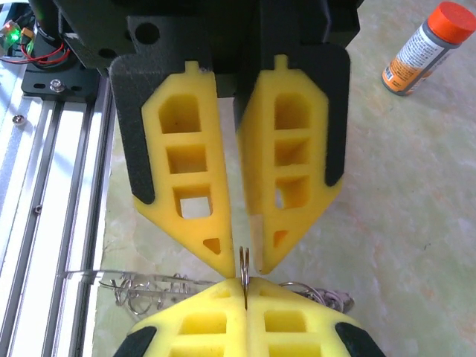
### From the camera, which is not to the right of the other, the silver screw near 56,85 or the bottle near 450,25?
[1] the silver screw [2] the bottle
[1] the silver screw

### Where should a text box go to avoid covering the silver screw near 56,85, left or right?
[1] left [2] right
[2] right

